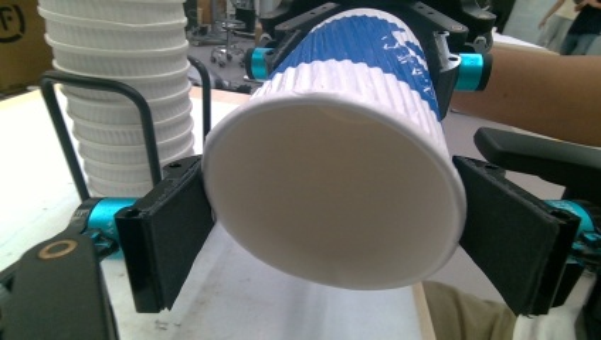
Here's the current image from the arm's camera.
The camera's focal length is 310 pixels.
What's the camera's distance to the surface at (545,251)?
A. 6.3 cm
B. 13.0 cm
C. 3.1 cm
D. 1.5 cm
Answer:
A. 6.3 cm
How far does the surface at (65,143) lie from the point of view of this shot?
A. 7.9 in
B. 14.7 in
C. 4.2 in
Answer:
A. 7.9 in
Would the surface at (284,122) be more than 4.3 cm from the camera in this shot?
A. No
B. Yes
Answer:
B. Yes
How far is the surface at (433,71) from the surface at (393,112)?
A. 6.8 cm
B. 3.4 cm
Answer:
A. 6.8 cm
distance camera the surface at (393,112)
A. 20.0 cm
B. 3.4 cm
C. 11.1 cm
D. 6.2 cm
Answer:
D. 6.2 cm
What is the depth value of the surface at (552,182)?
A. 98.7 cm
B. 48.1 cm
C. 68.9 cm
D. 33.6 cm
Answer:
D. 33.6 cm
